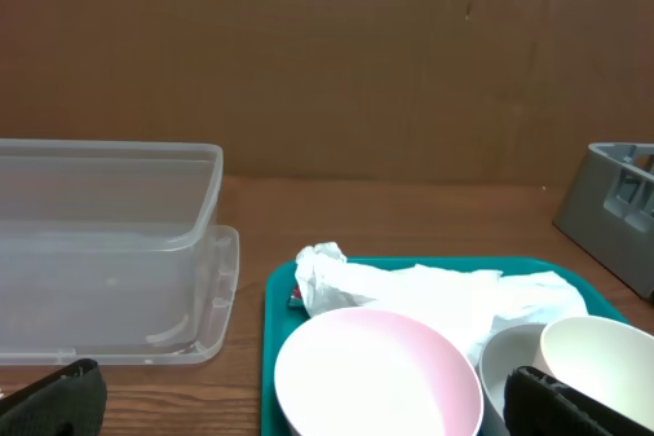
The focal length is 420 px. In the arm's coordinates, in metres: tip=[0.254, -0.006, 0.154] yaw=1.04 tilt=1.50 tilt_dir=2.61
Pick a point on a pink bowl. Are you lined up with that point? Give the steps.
Pink bowl: at (374, 386)
Going straight down, the gripper lands: below the picture
Error right in the picture ≈ 0.055 m
Error up in the picture ≈ 0.131 m
Picture right, in the arm's axes = (cos(yaw), sin(yaw)) = (cos(1.04), sin(1.04)) = (0.506, 0.862)
Picture up, in the arm's axes = (-sin(yaw), cos(yaw)) = (-0.862, 0.506)
Move = error right * picture right + error up * picture up = 0.055 * (0.506, 0.862) + 0.131 * (-0.862, 0.506) = (-0.085, 0.114) m
Goal = tip + move = (0.254, -0.006) + (-0.085, 0.114) = (0.169, 0.108) m
Distance to move = sqrt((-0.085)^2 + 0.114^2) = 0.142 m
Lined up (within 0.02 m)? 0.142 >= 0.02, so no
